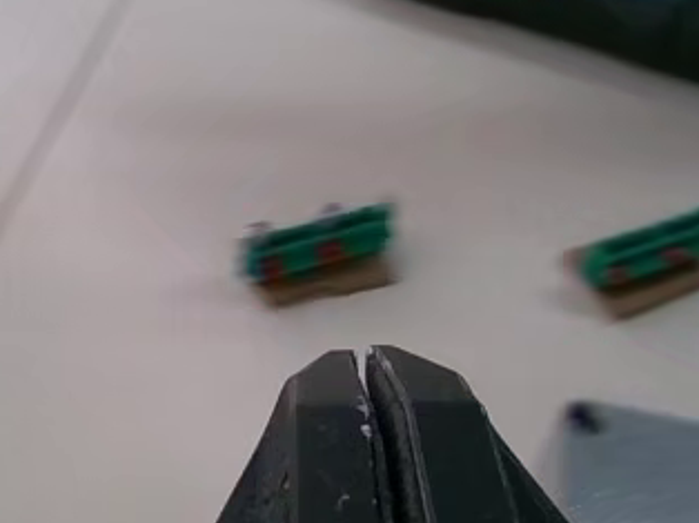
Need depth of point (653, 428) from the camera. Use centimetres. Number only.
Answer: 17.0
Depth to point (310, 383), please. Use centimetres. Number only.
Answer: 7.9
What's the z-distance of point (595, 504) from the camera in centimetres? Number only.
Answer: 15.8
